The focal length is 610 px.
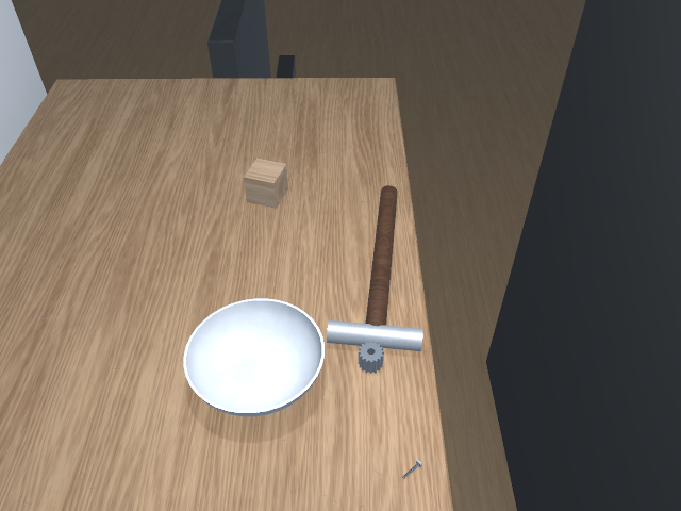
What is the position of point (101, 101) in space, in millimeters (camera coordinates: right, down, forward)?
(-437, -281, 1117)

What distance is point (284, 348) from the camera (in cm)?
71.3

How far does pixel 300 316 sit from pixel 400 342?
0.390 feet

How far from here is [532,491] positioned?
1.40 m

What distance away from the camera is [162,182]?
945mm

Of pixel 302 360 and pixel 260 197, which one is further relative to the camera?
pixel 260 197

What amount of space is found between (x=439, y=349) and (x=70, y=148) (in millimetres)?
1242

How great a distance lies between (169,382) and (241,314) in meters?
0.11

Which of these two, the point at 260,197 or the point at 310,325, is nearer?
the point at 310,325

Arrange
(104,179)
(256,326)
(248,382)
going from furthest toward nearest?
(104,179), (256,326), (248,382)

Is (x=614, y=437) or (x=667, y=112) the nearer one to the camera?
(x=667, y=112)

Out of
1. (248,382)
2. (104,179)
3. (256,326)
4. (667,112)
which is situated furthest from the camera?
(104,179)

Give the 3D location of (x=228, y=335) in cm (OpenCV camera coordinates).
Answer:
(-13.1, 9.4, 71.4)

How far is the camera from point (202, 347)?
69.2 cm

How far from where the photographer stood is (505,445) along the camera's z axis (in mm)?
1628

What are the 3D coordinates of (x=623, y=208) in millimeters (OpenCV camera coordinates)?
(438, -73, 946)

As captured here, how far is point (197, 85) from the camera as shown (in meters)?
1.16

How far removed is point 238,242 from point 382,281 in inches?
8.62

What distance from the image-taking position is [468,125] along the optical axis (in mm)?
2774

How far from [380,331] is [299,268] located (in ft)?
0.54

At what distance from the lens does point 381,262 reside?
2.571 feet

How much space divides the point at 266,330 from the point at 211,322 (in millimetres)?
66

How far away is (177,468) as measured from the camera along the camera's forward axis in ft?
2.01
